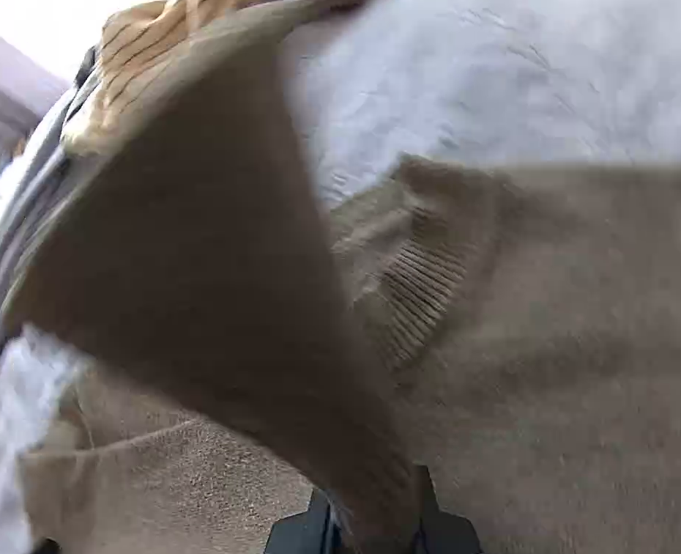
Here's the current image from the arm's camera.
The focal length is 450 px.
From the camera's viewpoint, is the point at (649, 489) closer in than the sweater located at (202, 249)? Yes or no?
No

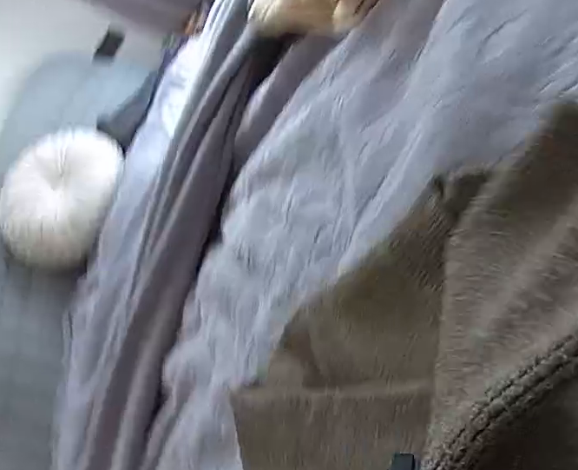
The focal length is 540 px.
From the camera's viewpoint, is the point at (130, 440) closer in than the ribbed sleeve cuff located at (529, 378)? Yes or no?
No

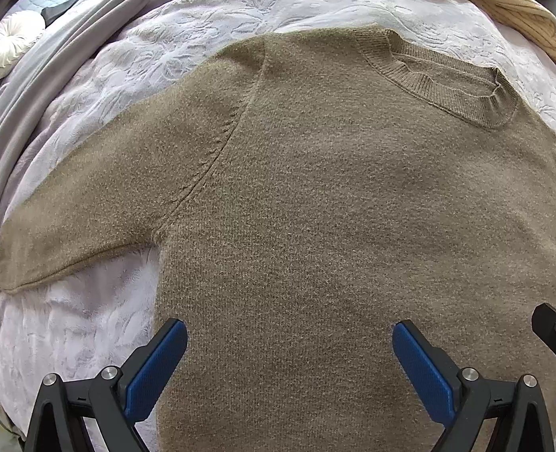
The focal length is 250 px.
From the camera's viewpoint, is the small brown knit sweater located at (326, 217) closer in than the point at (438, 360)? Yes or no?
No

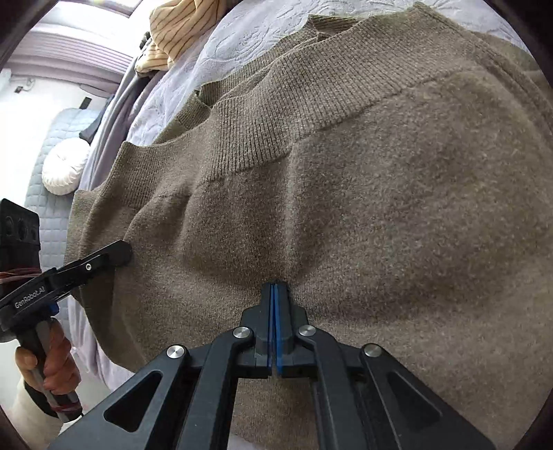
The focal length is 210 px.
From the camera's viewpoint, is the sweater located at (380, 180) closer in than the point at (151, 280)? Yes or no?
Yes

